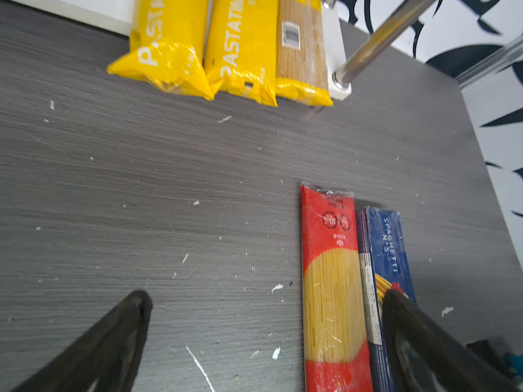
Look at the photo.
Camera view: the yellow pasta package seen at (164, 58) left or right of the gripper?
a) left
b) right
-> a) left
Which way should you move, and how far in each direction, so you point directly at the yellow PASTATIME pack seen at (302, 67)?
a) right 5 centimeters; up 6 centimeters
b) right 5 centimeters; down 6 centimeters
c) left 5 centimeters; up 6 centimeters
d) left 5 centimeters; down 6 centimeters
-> a) right 5 centimeters; up 6 centimeters
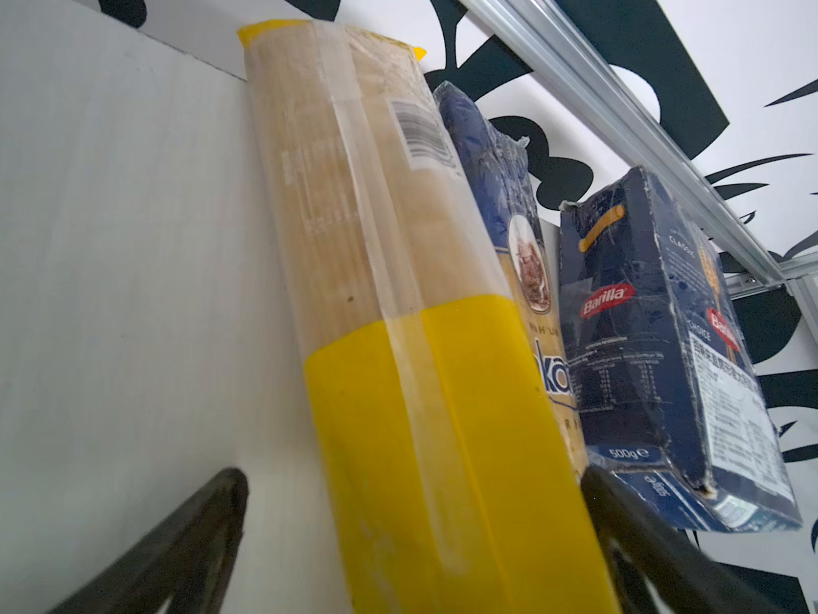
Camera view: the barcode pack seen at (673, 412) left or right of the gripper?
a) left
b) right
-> b) right
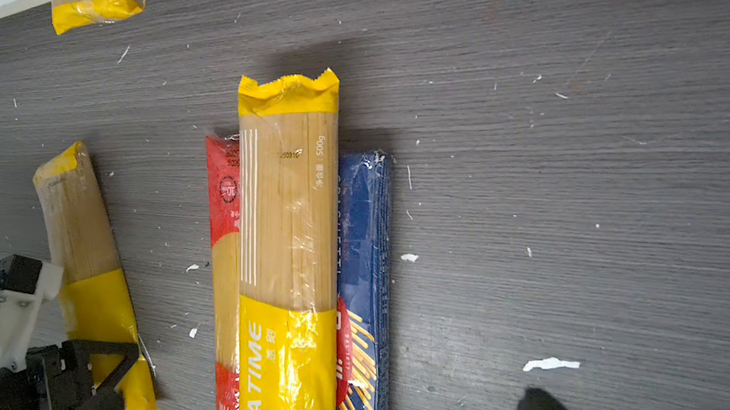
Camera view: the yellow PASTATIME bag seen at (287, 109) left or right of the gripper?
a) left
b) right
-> a) left
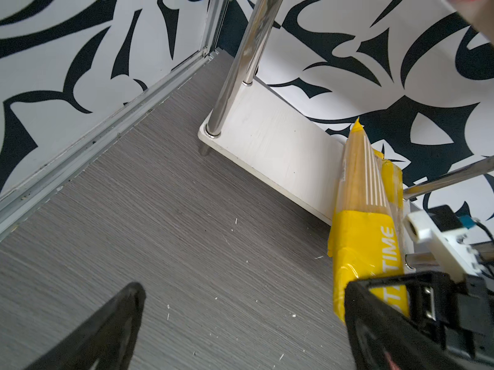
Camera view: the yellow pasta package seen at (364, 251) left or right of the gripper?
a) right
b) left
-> a) right
